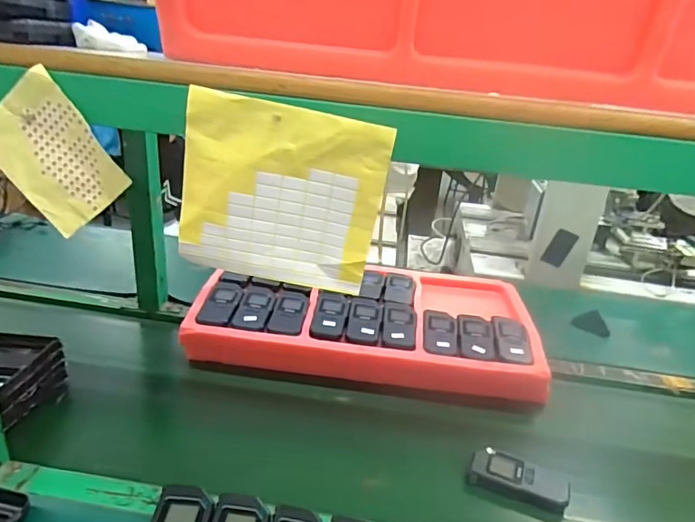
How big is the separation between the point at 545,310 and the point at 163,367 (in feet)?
2.417

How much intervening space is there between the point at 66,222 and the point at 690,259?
1223 mm

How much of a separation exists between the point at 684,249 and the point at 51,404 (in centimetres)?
128.4

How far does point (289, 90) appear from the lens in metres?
0.386

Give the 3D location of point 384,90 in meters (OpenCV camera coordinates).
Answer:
(0.030, -0.136, 0.394)

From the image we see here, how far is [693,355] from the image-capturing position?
1028 mm

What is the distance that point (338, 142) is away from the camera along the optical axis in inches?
15.49

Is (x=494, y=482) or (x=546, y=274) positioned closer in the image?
(x=494, y=482)

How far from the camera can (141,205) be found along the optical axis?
2.731ft

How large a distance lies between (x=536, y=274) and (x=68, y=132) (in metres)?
0.962

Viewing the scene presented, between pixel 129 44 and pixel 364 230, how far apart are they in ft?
0.992

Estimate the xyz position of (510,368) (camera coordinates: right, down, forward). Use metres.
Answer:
(0.247, 0.163, 0.750)

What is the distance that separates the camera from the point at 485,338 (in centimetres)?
80.2

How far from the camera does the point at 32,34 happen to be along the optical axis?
16.16 inches

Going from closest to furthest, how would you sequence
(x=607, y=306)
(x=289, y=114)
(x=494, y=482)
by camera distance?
(x=289, y=114), (x=494, y=482), (x=607, y=306)

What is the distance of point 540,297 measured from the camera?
1.002 m

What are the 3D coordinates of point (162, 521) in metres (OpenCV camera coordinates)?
(-0.187, 0.262, 0.498)

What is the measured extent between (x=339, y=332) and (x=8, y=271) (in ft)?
2.495

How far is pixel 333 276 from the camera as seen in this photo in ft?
1.477

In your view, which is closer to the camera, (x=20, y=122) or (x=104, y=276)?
(x=20, y=122)

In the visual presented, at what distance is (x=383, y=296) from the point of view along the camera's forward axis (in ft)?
2.912

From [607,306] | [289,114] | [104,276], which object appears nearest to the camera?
[289,114]

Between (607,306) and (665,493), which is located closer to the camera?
(665,493)
